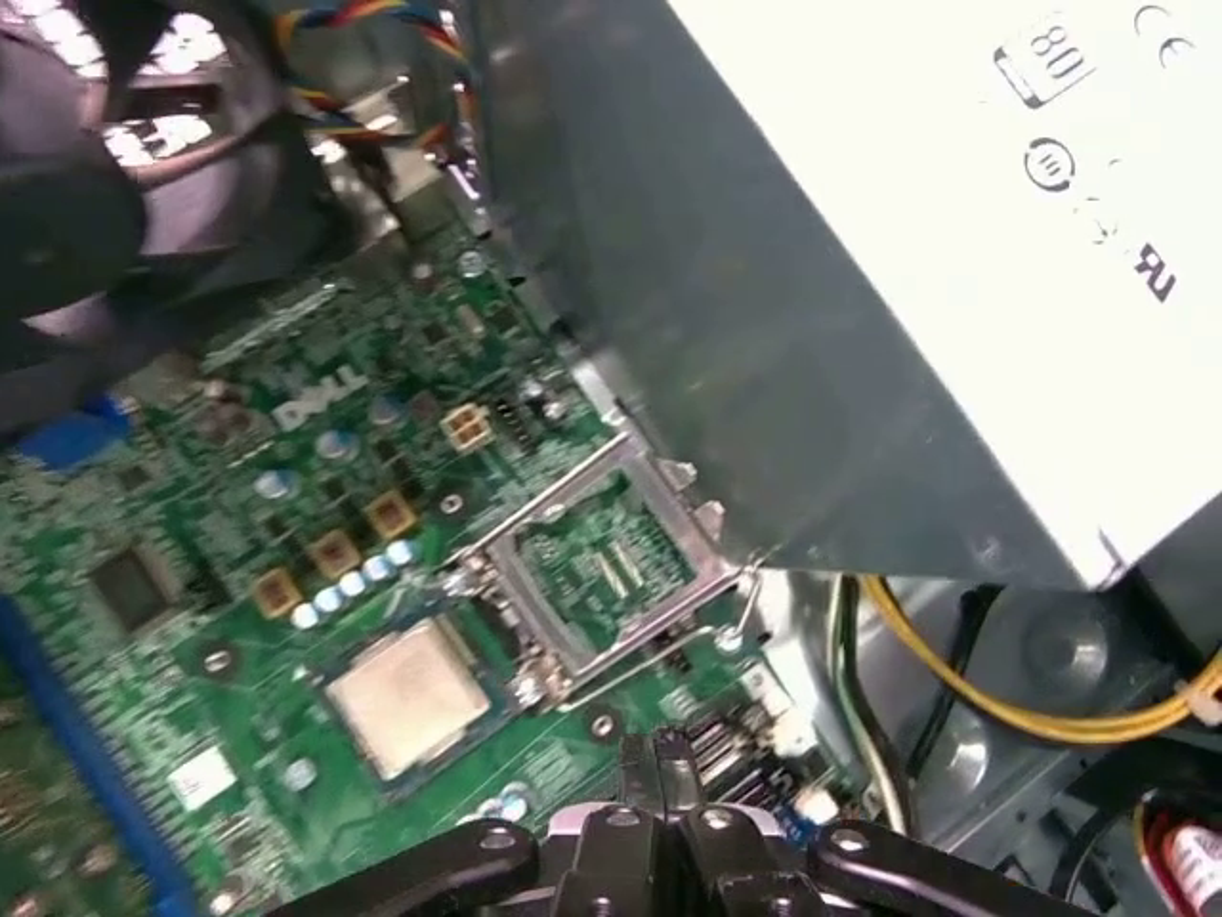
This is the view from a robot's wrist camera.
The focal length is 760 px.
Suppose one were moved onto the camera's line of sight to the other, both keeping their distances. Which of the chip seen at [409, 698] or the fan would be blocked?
The chip.
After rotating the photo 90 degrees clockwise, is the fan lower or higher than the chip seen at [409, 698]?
Higher.
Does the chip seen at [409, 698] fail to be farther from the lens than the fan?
No.
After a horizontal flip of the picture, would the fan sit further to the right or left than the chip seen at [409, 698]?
Right.
